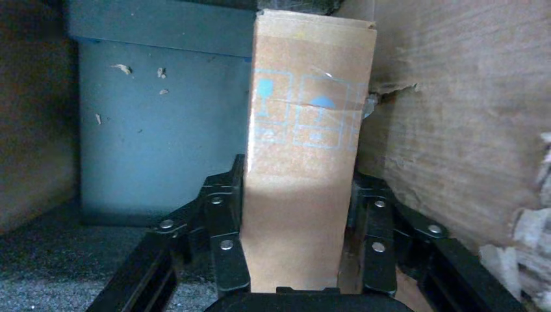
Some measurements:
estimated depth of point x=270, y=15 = 4.5 inches.
